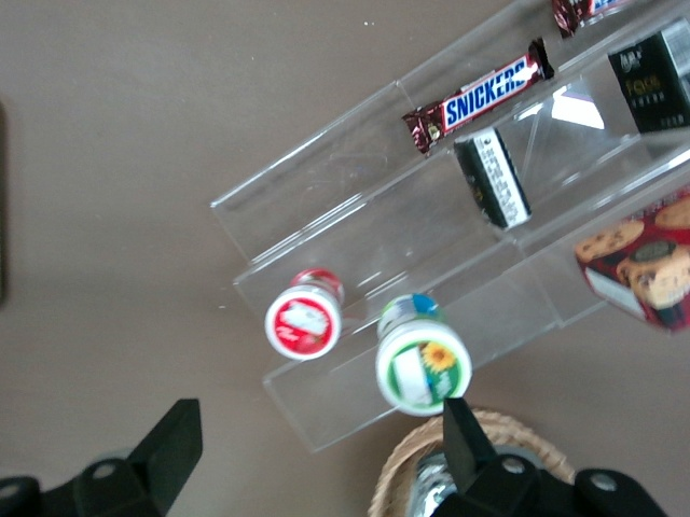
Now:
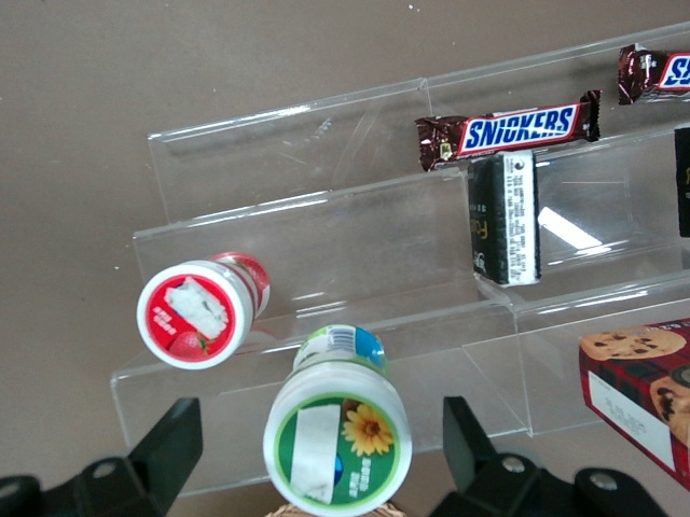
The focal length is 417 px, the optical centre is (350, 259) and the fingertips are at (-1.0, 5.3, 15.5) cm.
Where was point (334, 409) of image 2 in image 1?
[414, 350]
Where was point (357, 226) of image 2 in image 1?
[387, 219]
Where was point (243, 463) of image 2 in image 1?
[367, 409]
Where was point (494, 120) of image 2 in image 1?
[463, 94]
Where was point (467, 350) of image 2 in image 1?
[495, 283]
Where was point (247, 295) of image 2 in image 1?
[333, 298]
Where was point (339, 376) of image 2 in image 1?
[410, 331]
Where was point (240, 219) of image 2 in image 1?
[303, 244]
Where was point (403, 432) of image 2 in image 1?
[461, 350]
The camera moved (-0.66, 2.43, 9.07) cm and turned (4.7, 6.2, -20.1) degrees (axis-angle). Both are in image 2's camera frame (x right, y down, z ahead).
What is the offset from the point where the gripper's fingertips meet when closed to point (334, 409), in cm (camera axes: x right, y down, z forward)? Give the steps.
Match in image 1: (414, 350)
Lens distortion: small
With the camera's turn undone = (414, 350) rotated by (-4.7, -6.2, 20.1) degrees = (329, 394)
Shift in y = 394 − 409 = -15 px
Pixels from centre = 394 − 259 = 135 px
Depth = (focal length × move down − pixels from centre × move ahead) / shift = (417 × 2.43 − 135 × 9.07) / (-15) = (1013.31 − 1224.45) / (-15) = -211.14 / (-15) = 14.1 cm
Right of the camera = (x − centre x) × depth / focal length = (334 − 350) × 14.1 / 417 = -0.5 cm
Down from the camera = (y − centre y) × depth / focal length = (409 − 259) × 14.1 / 417 = 5.1 cm
From the fingertips = (right, down, depth) − fingertips = (-0.5, 5.1, 14.1) − (-1.0, 5.3, 15.5) = (0.5, -0.2, -1.4) cm
Would closing now pinch that exact spot? yes
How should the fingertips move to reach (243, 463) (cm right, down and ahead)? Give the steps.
Match in image 1: (367, 409)
Lens distortion: small
With the camera's turn undone = (367, 409) rotated by (-4.7, -6.2, 20.1) degrees = (262, 438)
Shift in y = 438 − 463 = -25 px
Pixels from centre = 438 − 259 = 179 px
Depth = (focal length × move down − pixels from centre × move ahead) / shift = (417 × 2.43 − 179 × 9.07) / (-25) = (1013.31 − 1623.53) / (-25) = -610.22 / (-25) = 24.4 cm
Right of the camera ≈ -6.3 cm
Down from the camera ≈ 12.1 cm
From the fingertips = (right, down, depth) − fingertips = (-6.3, 12.1, 24.4) − (-1.0, 5.3, 15.5) = (-5.3, 6.8, 8.9) cm
Would closing now pinch that exact spot? no
